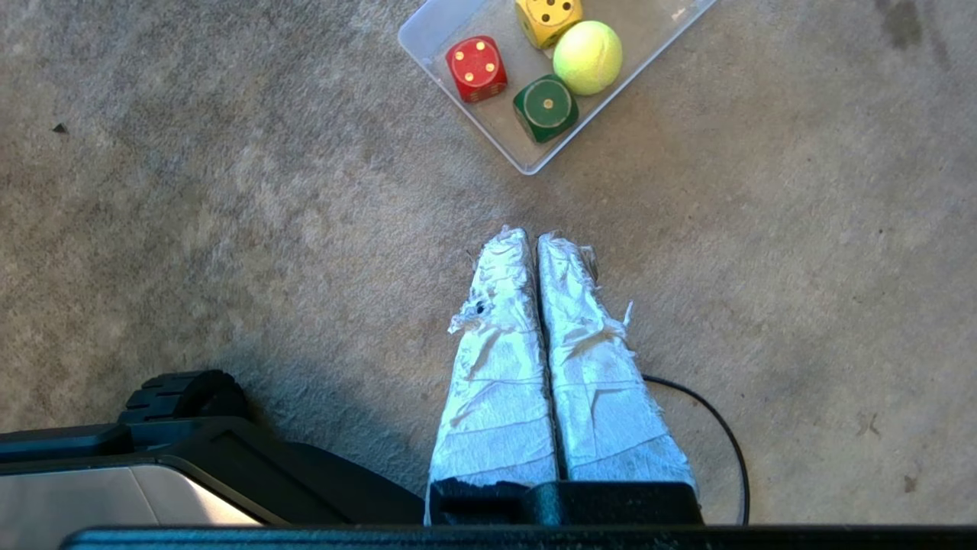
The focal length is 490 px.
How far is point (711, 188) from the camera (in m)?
0.520
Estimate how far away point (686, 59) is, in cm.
50.9
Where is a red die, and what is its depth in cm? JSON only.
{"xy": [476, 69], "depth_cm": 46.8}
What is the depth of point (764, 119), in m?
0.512
